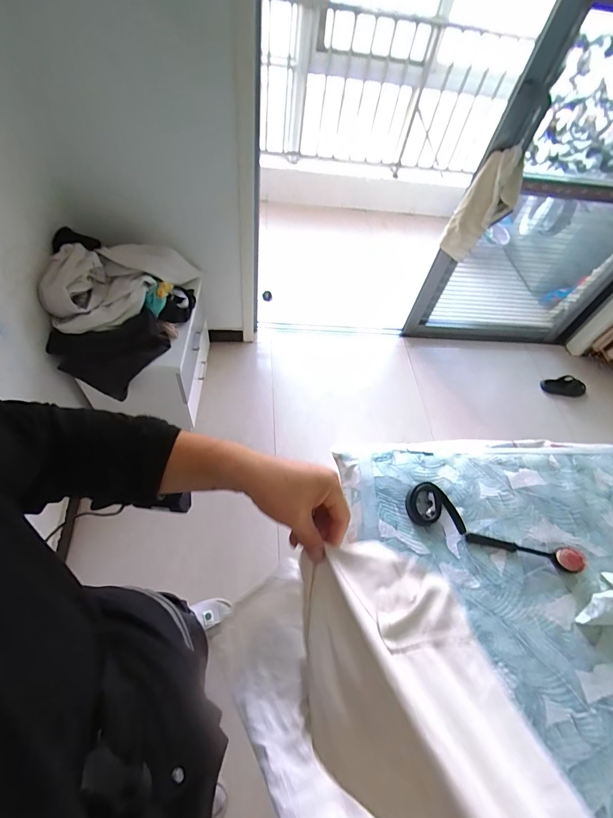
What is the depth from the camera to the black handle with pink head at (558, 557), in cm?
112.5
